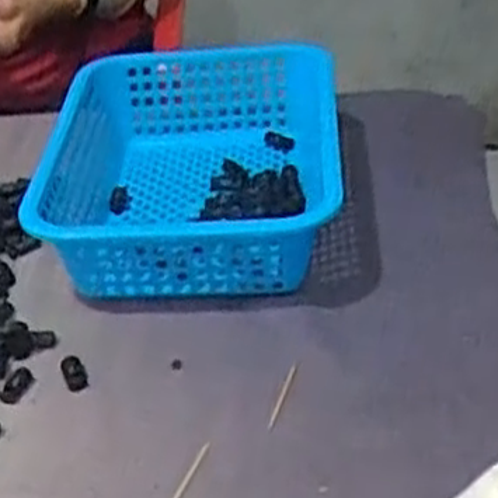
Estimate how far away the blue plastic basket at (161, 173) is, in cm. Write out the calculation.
Endpoints: (19, 206), (342, 204)
True span ≈ 25.3 cm
Span in pixels = √((342 − 19)² + (206 − 204)²) = 323 px
Focal length ≈ 990 px
Distance from the camera = focal length × true span / span in pixels = 990 × 25.3 / 323 = 77.5 cm
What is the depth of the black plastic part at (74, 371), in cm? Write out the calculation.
Endpoints: (67, 355), (81, 391)
True span ≈ 2.5 cm
Span in pixels = √((81 − 67)² + (391 − 355)²) = 39 px
Distance from the camera = focal length × true span / span in pixels = 990 × 2.5 / 39 = 63.5 cm
